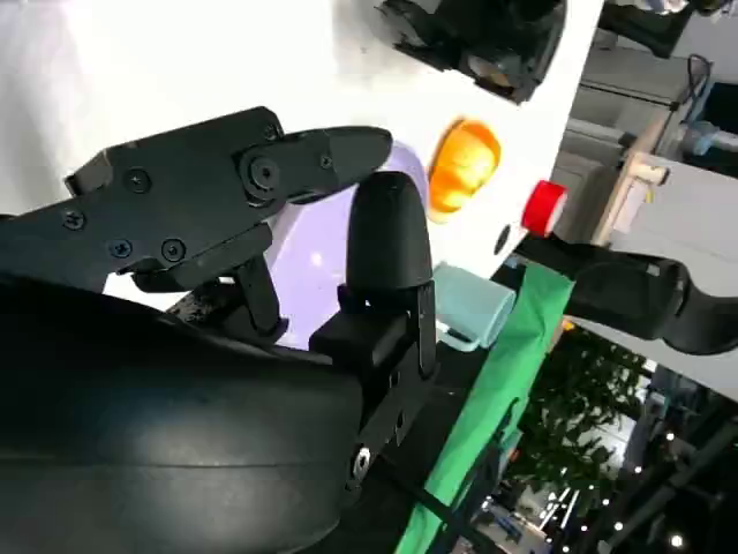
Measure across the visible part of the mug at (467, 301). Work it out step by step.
Actual size ≈ 9.2 cm
Opposite edges: (450, 346), (478, 277)
Size in pixels = √((478 - 450)² + (346 - 277)²) = 74 px
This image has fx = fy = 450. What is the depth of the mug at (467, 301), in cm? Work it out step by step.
Depth = focal length × actual size / size in pixels = 450 × 9.2 / 74 = 55.9 cm
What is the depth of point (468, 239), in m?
0.621
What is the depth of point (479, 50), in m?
0.248
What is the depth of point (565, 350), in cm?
419.0
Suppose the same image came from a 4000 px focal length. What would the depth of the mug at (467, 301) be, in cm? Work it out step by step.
Depth = focal length × actual size / size in pixels = 4000 × 9.2 / 74 = 497.3 cm
